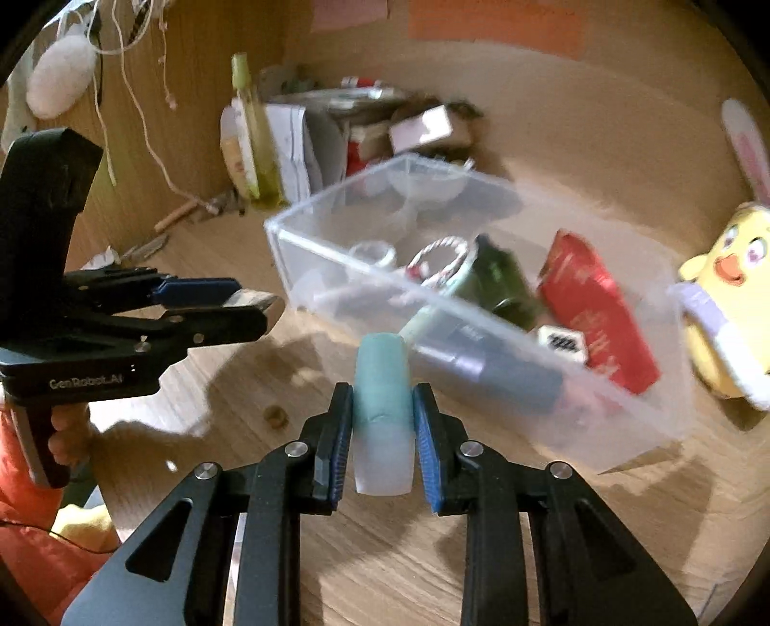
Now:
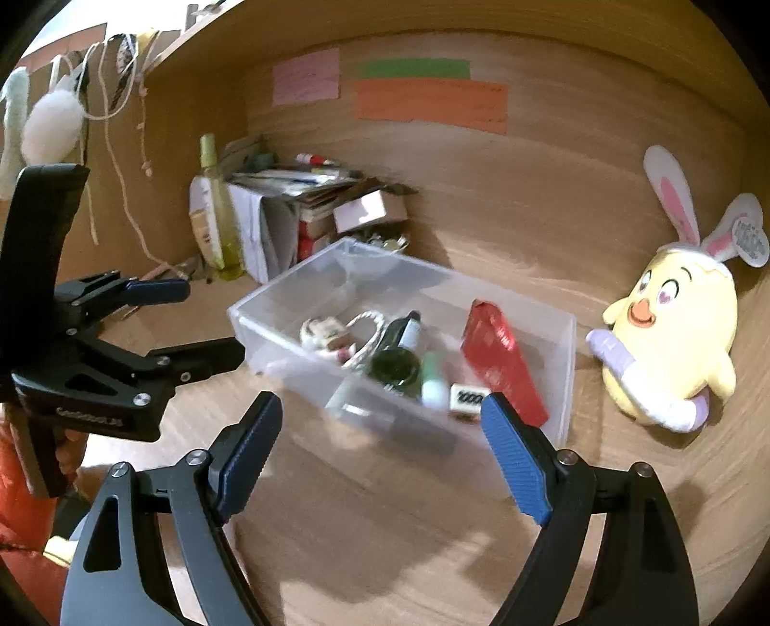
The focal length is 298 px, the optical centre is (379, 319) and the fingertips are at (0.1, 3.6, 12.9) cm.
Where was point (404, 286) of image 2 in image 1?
[472, 215]
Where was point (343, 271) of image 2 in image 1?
[401, 197]
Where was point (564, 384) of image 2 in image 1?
[676, 335]
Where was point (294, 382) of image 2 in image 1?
[350, 316]
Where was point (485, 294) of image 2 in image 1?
[571, 225]
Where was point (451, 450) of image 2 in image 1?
[552, 406]
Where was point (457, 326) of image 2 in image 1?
[534, 265]
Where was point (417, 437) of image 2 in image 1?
[511, 391]
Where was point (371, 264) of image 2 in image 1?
[435, 188]
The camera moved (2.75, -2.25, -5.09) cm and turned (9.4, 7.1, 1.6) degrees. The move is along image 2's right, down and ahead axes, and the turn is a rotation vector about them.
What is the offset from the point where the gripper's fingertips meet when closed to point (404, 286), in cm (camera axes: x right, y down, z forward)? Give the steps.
In image 1: (472, 215)
Lens distortion: too large to triangulate
Depth: about 31.8 cm
Right of the camera = (x - centre x) * depth / focal length = (404 - 379) * 31.8 / 298 = 2.7 cm
Down from the camera = (y - centre y) * depth / focal length = (286 - 319) * 31.8 / 298 = -3.5 cm
From the fingertips = (right, down, depth) - fingertips = (2.7, -3.5, 31.8) - (0.1, 3.6, 12.9) = (2.6, -7.1, 18.9) cm
Is that point where the fingertips would close? no
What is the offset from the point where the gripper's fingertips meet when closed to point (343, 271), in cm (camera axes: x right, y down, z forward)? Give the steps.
In image 1: (401, 197)
Lens distortion: too large to triangulate
Depth: about 34.1 cm
Right of the camera = (x - centre x) * depth / focal length = (343 - 379) * 34.1 / 298 = -4.1 cm
Down from the camera = (y - centre y) * depth / focal length = (271 - 319) * 34.1 / 298 = -5.5 cm
From the fingertips = (right, down, depth) - fingertips = (-4.1, -5.5, 34.1) - (0.1, 3.6, 12.9) = (-4.2, -9.1, 21.2) cm
Is that point where the fingertips would close? no
